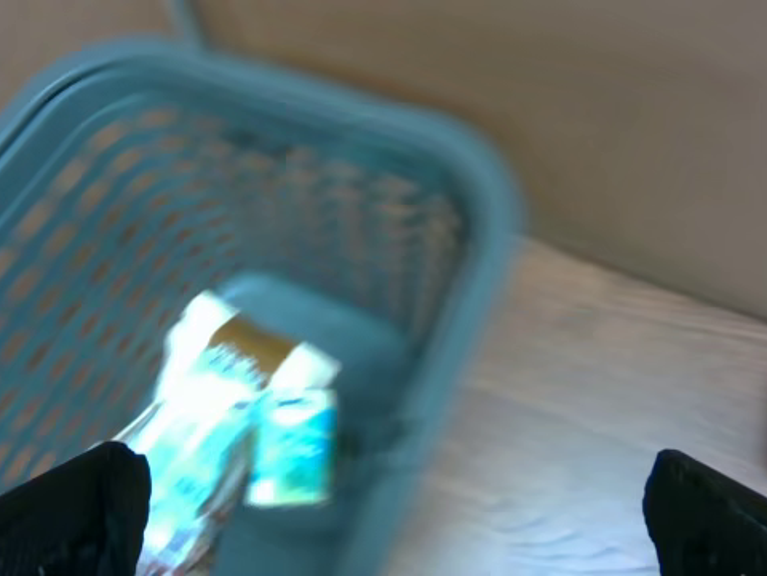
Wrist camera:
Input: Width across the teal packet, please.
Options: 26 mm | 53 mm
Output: 53 mm
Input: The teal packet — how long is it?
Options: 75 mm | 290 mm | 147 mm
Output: 75 mm
